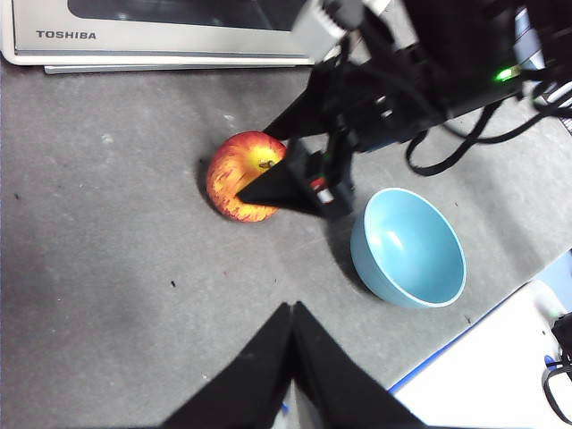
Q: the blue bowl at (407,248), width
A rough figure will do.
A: Just about 12 cm.
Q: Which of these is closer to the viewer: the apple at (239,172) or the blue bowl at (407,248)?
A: Closer: the apple
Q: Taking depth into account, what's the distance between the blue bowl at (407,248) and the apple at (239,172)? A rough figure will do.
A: The distance is about 22 cm.
